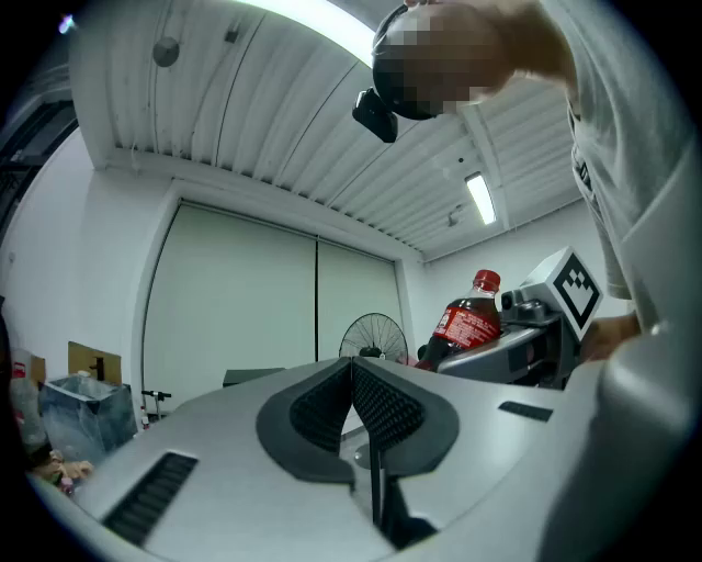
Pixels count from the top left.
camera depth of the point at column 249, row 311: 4.8 feet.
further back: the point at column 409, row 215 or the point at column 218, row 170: The point at column 409, row 215.
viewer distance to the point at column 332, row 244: 7.8 feet.
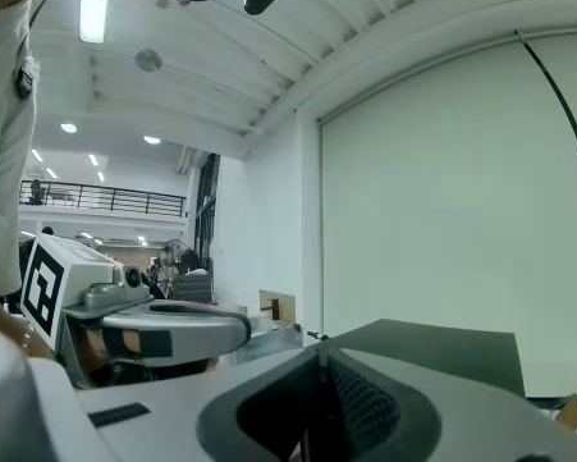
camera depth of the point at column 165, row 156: 21.3 feet.
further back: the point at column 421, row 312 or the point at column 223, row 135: The point at column 223, row 135.
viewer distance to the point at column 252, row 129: 7.2 feet.
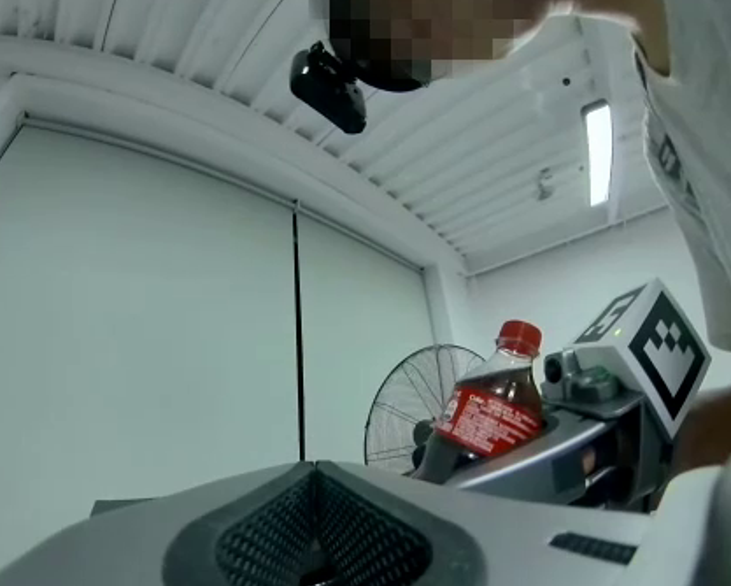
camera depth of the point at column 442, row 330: 8.9 feet.
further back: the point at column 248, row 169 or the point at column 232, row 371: The point at column 248, row 169.
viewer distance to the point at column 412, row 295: 8.8 feet.
